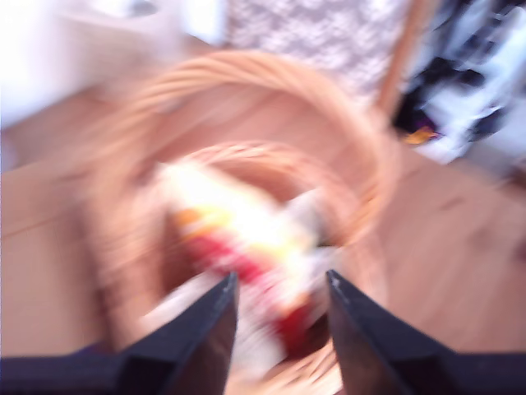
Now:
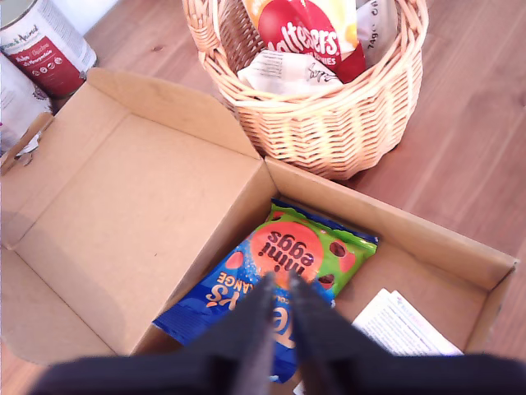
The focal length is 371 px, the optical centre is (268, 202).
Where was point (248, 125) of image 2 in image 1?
hidden
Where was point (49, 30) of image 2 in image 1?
out of view
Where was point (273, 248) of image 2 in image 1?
out of view
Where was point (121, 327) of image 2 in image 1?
out of view
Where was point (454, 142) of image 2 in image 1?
out of view
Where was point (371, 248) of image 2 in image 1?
out of view
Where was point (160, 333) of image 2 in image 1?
out of view
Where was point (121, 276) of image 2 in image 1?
out of view
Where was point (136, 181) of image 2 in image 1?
out of view
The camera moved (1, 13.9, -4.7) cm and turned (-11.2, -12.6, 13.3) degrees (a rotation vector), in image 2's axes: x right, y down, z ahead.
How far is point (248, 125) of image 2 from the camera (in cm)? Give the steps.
In image 1: hidden, so can't triangulate
Depth ≈ 30.8 cm
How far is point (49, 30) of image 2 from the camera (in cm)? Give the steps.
In image 1: out of view, so can't triangulate
Depth ≈ 47.8 cm
